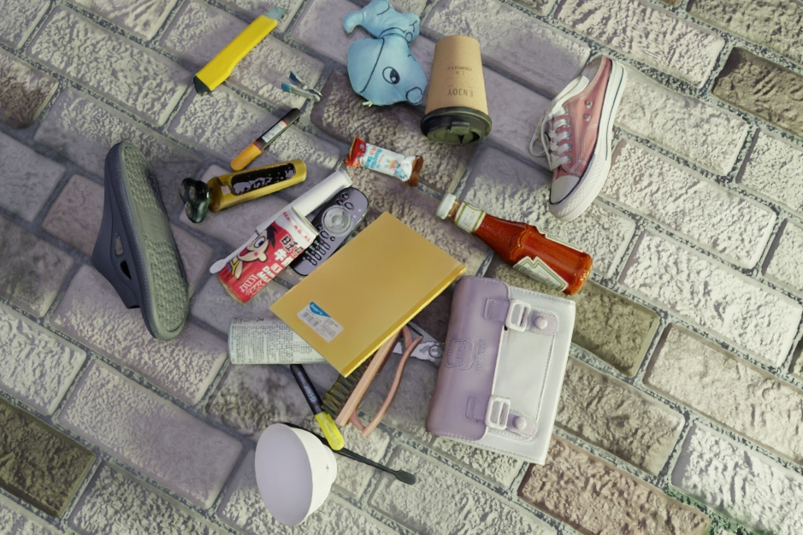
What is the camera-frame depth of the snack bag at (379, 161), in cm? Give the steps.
Edge pixels: (349, 151), (419, 172)
Physical size across the line of sight: about 9.9 cm
Size in the image = sqrt((419 - 349)^2 + (172 - 151)^2) = 73 px
Focal length: about 780 px
Depth = focal length * physical size / size in the image = 780 * 9.9 / 73 = 105.8 cm
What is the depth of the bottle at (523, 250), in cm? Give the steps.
Edge pixels: (440, 202), (588, 278)
Physical size across the line of sight: about 21.5 cm
Size in the image = sqrt((588 - 440)^2 + (278 - 202)^2) = 166 px
Depth = focal length * physical size / size in the image = 780 * 21.5 / 166 = 101.0 cm
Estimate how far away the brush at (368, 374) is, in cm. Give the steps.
Edge pixels: (410, 328), (338, 427)
Physical size across the line of sight: about 15.1 cm
Size in the image = sqrt((410 - 338)^2 + (427 - 328)^2) = 122 px
Depth = focal length * physical size / size in the image = 780 * 15.1 / 122 = 96.5 cm
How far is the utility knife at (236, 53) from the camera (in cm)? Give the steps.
Edge pixels: (196, 90), (284, 9)
Physical size across the line of sight: about 16.6 cm
Size in the image = sqrt((284 - 196)^2 + (90 - 9)^2) = 120 px
Depth = focal length * physical size / size in the image = 780 * 16.6 / 120 = 107.9 cm
